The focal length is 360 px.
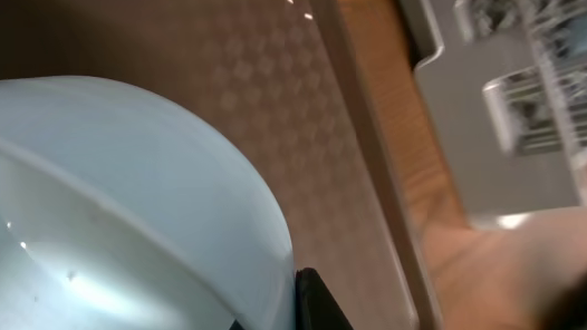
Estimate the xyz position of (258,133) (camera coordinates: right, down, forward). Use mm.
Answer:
(-24, -22, 246)

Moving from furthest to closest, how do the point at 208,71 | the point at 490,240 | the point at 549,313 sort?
the point at 549,313 → the point at 490,240 → the point at 208,71

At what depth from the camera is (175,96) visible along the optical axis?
22.1 cm

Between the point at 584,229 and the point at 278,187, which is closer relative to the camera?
the point at 278,187

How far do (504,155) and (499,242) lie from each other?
0.118m

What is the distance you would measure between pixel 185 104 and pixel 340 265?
157mm

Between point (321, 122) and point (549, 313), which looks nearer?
point (321, 122)

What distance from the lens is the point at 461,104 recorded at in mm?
301

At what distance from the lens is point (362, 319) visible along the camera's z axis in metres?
0.272

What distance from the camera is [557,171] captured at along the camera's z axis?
262 millimetres

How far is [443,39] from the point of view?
0.295 meters

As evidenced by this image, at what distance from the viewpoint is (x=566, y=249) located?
42.0cm

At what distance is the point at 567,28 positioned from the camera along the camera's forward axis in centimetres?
42.3

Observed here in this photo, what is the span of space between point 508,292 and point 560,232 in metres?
0.118

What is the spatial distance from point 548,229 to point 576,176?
7.39 inches

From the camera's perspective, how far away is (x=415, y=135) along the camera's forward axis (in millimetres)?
321

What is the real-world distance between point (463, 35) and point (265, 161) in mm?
186

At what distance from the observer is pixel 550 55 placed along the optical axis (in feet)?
1.372

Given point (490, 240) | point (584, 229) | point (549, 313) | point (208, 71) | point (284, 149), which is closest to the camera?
point (208, 71)

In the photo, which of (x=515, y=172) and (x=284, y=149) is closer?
(x=284, y=149)

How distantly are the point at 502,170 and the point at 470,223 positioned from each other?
0.070 m

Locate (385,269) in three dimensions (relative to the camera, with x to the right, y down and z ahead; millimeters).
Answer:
(72, 82, 287)

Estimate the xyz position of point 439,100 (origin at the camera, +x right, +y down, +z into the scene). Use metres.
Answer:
(0.127, -0.056, 0.317)
